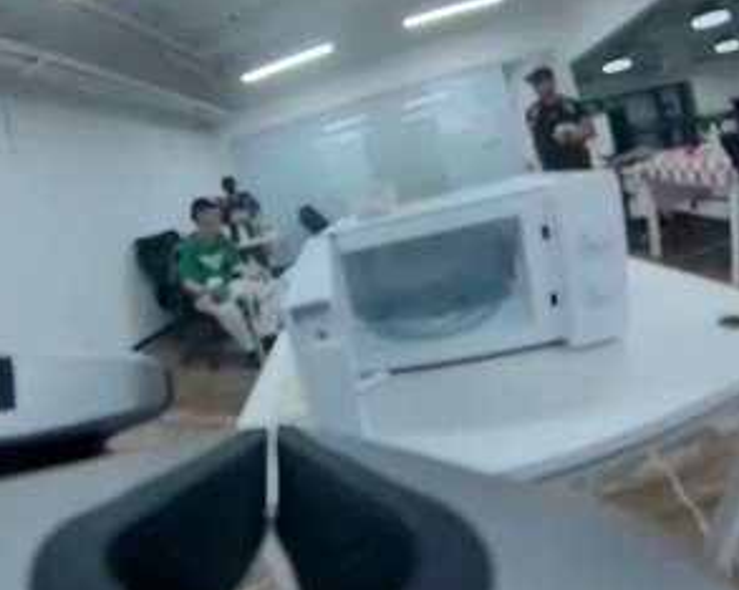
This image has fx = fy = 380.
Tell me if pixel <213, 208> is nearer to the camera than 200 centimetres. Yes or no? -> no
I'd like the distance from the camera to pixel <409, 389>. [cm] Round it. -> about 60 centimetres
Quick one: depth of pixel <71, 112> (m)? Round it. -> about 2.69 metres
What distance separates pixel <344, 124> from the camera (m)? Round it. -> about 5.36 metres
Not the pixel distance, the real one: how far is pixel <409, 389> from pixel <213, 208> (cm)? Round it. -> about 280 centimetres
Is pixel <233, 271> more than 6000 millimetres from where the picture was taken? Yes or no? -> no
